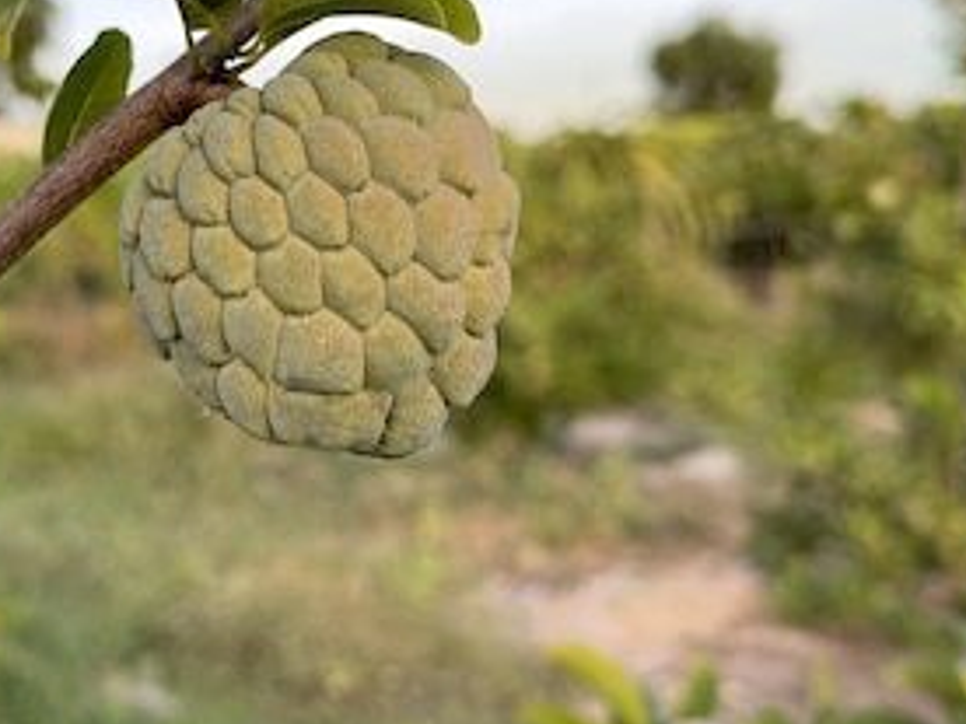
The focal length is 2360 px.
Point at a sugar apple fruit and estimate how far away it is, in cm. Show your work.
Pixel: (327, 250)
Opposite edges: (274, 442), (386, 43)
Size in the image = √((386 − 274)² + (442 − 43)²) = 414 px
True size ≈ 8.7 cm
Distance from the camera = focal length × true size / size in the image = 2360 × 8.7 / 414 = 49.6 cm
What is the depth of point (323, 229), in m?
0.49
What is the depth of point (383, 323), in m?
0.49
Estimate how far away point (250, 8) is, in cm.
49.2
